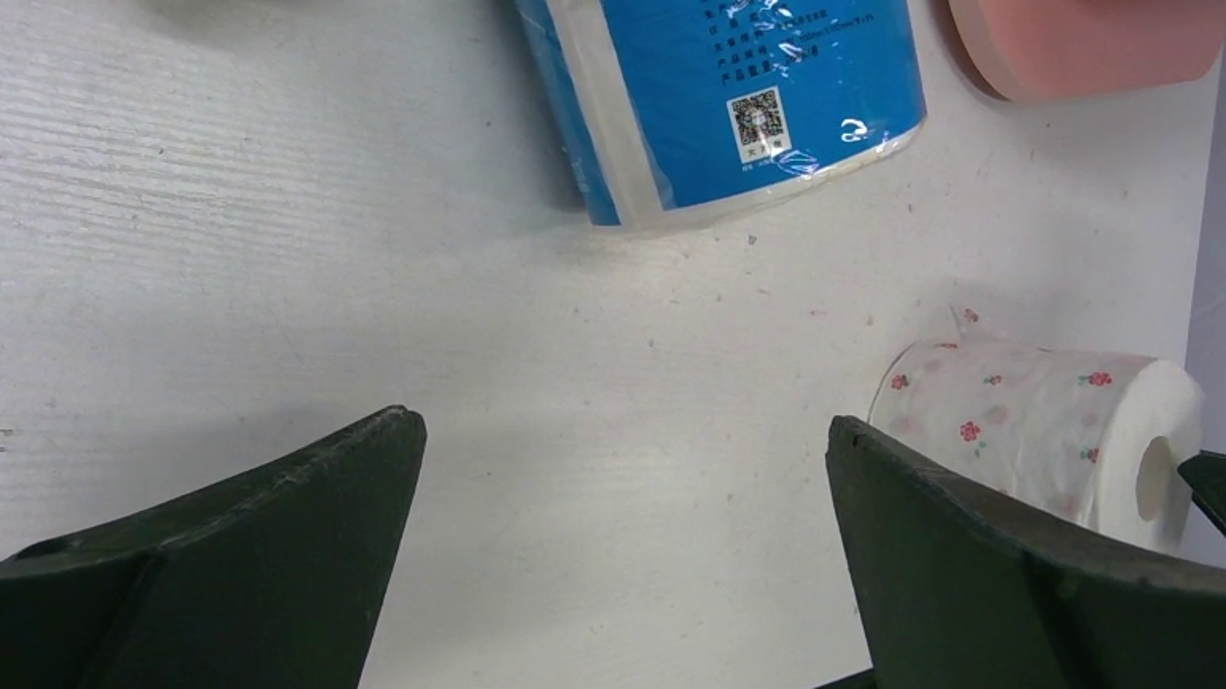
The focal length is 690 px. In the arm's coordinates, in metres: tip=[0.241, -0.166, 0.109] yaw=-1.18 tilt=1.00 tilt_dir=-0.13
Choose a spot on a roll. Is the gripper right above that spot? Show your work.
Roll: pixel (730, 72)
Where the gripper would land: (451, 381)
Gap right in the picture ≈ 0.034 m
Gap up in the picture ≈ 0.081 m
Picture right, in the arm's axes = (cos(yaw), sin(yaw)) = (cos(-1.18), sin(-1.18)) = (0.381, -0.925)
Picture up, in the arm's axes = (-sin(yaw), cos(yaw)) = (0.925, 0.381)
Move = gap right × picture right + gap up × picture up = 0.034 × (0.381, -0.925) + 0.081 × (0.925, 0.381) = (0.088, -0.001) m
Goal = tip + move = (0.241, -0.166) + (0.088, -0.001) = (0.329, -0.167) m
Distance to move = √(0.088² + (-0.001)²) = 0.088 m
Lined up (within 0.02 m)? 0.088 ≥ 0.02, so no
